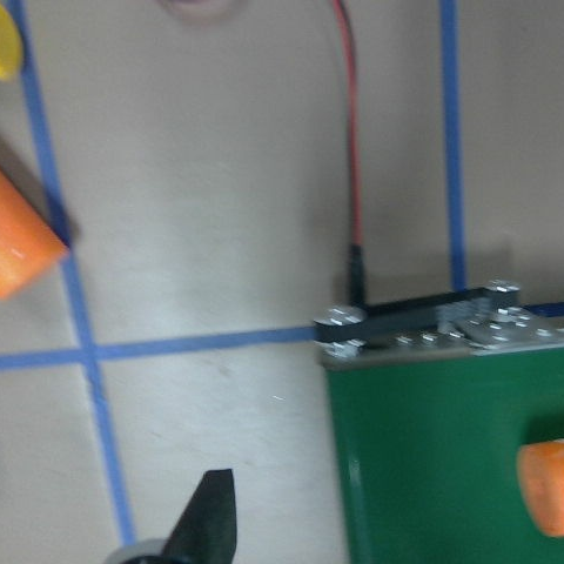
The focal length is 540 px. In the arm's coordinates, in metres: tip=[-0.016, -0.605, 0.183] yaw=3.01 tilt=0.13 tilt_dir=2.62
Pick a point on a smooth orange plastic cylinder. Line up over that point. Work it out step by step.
Smooth orange plastic cylinder: at (18, 247)
Spot straight below the gripper: (348, 347)
Offset right in the picture ~ -0.182 m
Offset up in the picture ~ 0.058 m
Picture right, in the arm's axes = (cos(yaw), sin(yaw)) = (cos(3.01), sin(3.01)) = (-0.991, 0.131)
Picture up, in the arm's axes = (-sin(yaw), cos(yaw)) = (-0.131, -0.991)
Move = offset right * picture right + offset up * picture up = -0.182 * (-0.991, 0.131) + 0.058 * (-0.131, -0.991) = (0.173, -0.081) m
New position = tip + move = (-0.016, -0.605) + (0.173, -0.081) = (0.157, -0.686) m
Distance to move = sqrt(0.173**2 + (-0.081)**2) = 0.191 m
Lined up already (within 0.02 m)? 0.191 >= 0.02, so no
